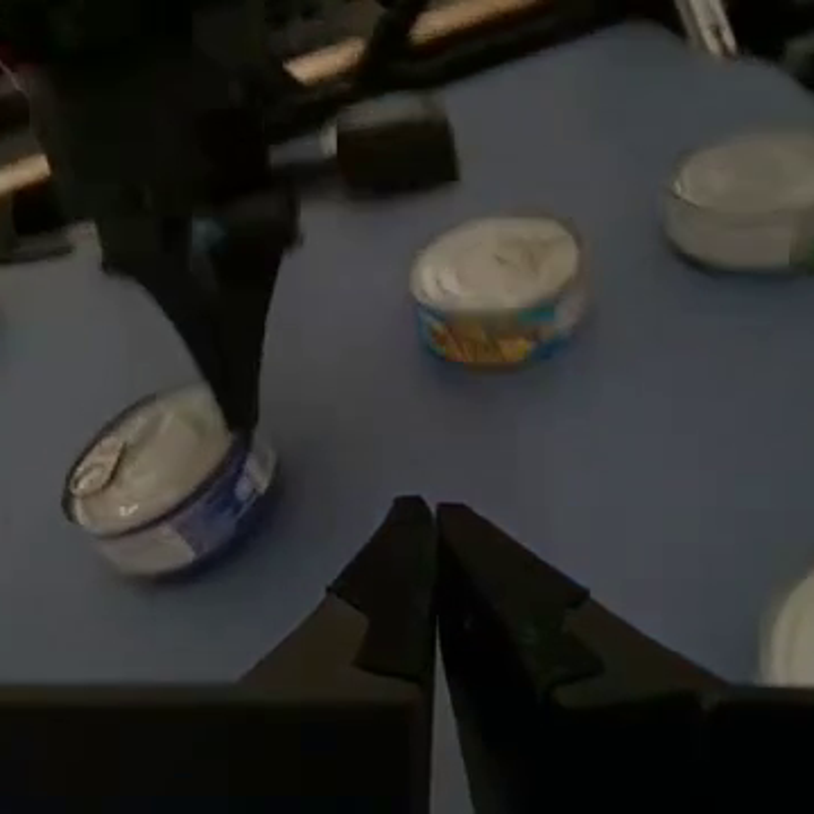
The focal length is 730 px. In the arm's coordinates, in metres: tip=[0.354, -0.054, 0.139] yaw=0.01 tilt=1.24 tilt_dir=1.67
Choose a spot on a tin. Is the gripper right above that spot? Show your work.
Tin: pixel (170, 480)
Where the gripper would land: below the image
Error right in the image ≈ -0.118 m
Error up in the image ≈ 0.131 m
Image right, in the arm's axes = (cos(yaw), sin(yaw)) = (cos(0.01), sin(0.01)) = (1.000, 0.010)
Image up, in the arm's axes = (-sin(yaw), cos(yaw)) = (-0.010, 1.000)
Move = error right * image right + error up * image up = -0.118 * (1.000, 0.010) + 0.131 * (-0.010, 1.000) = (-0.119, 0.130) m
New position = tip + move = (0.354, -0.054) + (-0.119, 0.130) = (0.235, 0.076) m
Length of the move = sqrt((-0.119)^2 + 0.130^2) = 0.176 m
Lined up (within 0.02 m)? 0.176 >= 0.02, so no
